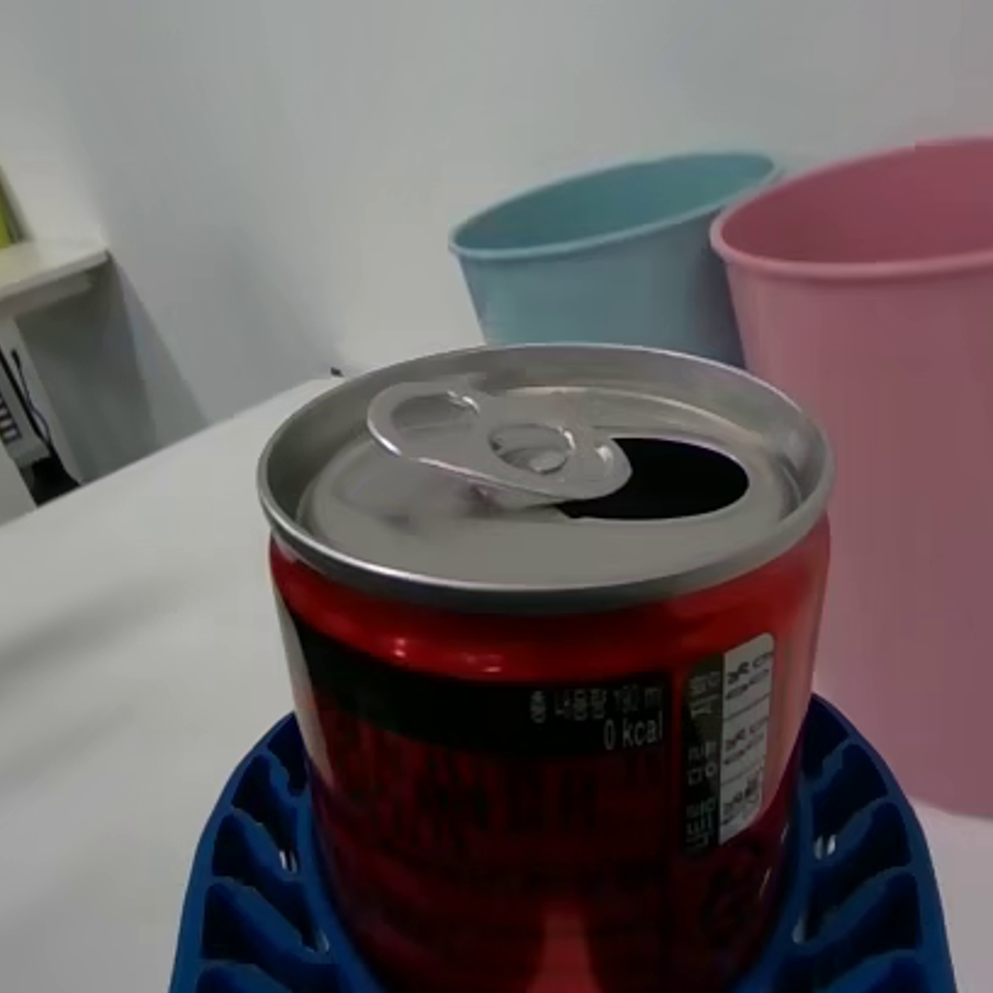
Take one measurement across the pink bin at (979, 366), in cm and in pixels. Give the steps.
Actual size ≈ 26.2 cm
Edges: (930, 144), (930, 799)
Apparent size = 799 - 144 = 655 px
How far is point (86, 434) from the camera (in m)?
2.624
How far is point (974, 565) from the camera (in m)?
0.313
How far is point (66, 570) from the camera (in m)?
0.748
